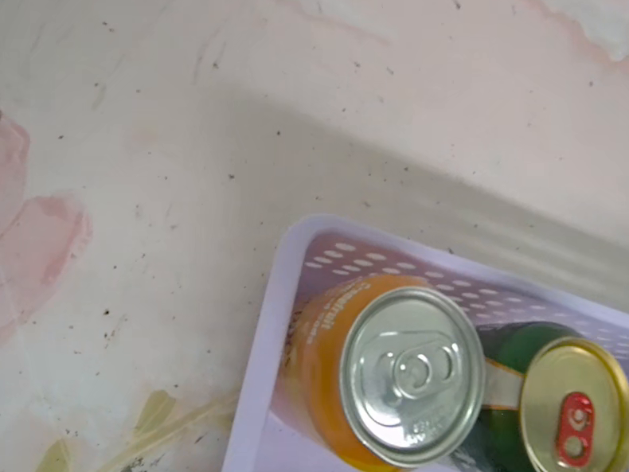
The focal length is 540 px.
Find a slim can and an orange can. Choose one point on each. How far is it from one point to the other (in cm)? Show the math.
Slim can: at (548, 441), depth ≈ 19.9 cm
Orange can: at (384, 377), depth ≈ 17.7 cm
Difference in the image plane ≈ 6.8 cm
Depth difference = 19.9 - 17.7 = 2.2 cm
Straight-line distance = sqrt(difference in the image plane^2 + depth difference^2) = sqrt(6.8^2 + 2.2^2) = 7.1 cm
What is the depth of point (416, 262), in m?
0.23
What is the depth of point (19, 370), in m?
0.23
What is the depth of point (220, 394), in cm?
26.2
